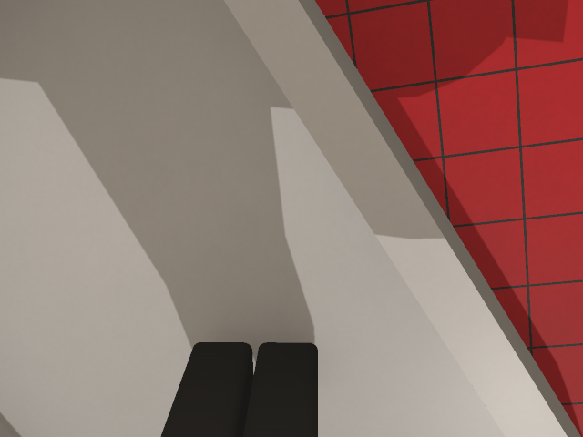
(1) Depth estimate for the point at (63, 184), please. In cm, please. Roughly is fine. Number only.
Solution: 9
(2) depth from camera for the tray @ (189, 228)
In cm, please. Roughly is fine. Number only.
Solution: 9
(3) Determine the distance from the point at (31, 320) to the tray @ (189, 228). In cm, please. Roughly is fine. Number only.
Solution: 4
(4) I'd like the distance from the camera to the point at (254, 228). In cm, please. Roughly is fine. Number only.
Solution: 9
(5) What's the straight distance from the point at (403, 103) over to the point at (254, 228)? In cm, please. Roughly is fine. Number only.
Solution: 3
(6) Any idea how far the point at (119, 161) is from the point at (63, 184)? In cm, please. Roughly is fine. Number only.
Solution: 1
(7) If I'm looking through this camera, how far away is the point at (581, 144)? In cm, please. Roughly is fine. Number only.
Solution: 8
